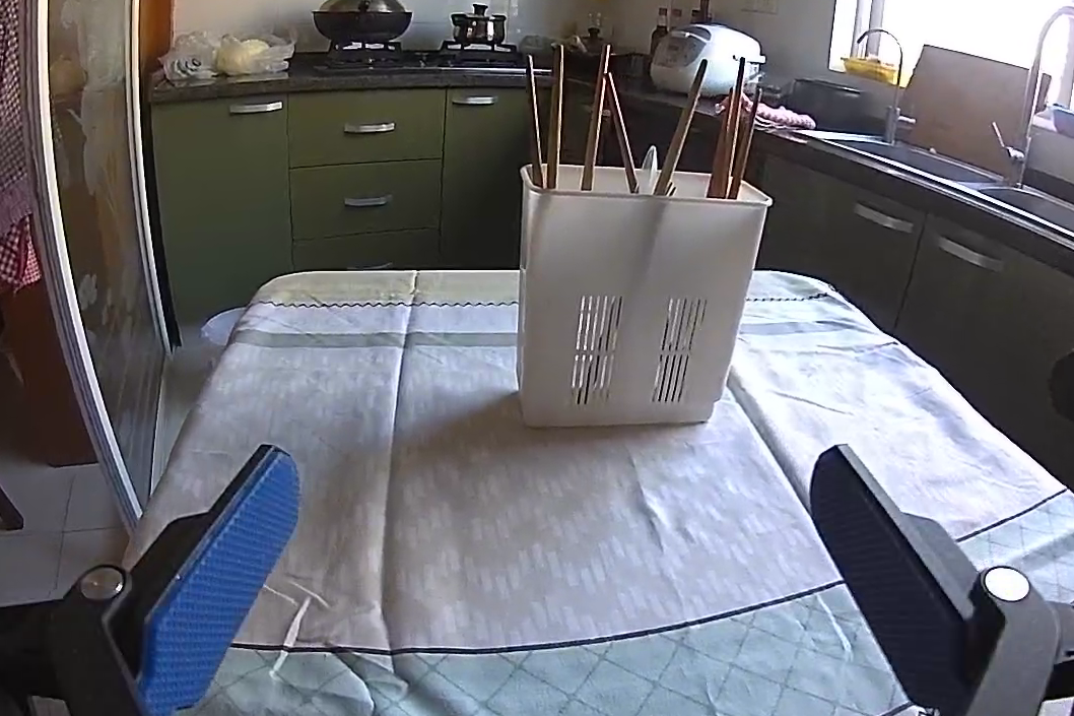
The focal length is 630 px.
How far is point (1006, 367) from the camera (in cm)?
79.3
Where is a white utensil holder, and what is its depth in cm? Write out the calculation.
Pixel: (641, 307)
Edges: (520, 294), (744, 300)
Apparent size = √((744 − 520)² + (300 − 294)²) = 224 px
Real size ≈ 13.8 cm
Distance from the camera = focal length × real size / apparent size = 630 × 13.8 / 224 = 38.8 cm
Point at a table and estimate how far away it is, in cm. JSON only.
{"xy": [458, 591], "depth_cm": 27.0}
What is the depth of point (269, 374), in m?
0.42
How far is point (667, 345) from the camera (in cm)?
38.1
